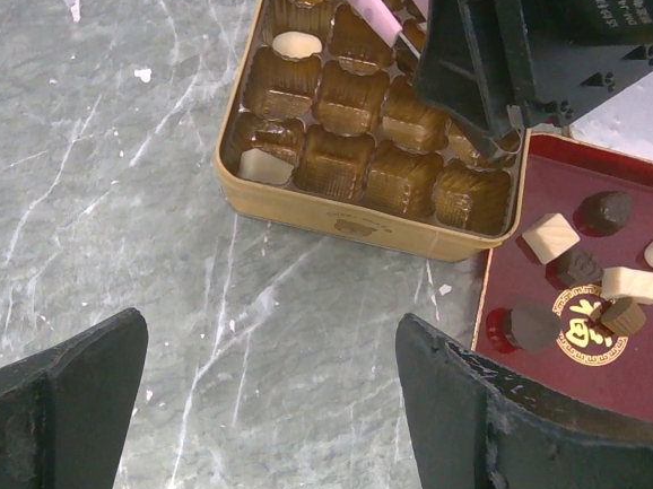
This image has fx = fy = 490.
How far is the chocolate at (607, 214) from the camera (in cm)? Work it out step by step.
True span ≈ 3.0 cm
Edge pixels: (607, 192), (607, 235)
Apparent span = 235 - 192 = 43 px
Depth = focal length × true span / apparent span = 490 × 3.0 / 43 = 34.2 cm
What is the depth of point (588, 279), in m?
0.323
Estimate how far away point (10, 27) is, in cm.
34.8
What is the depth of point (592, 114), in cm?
36.0
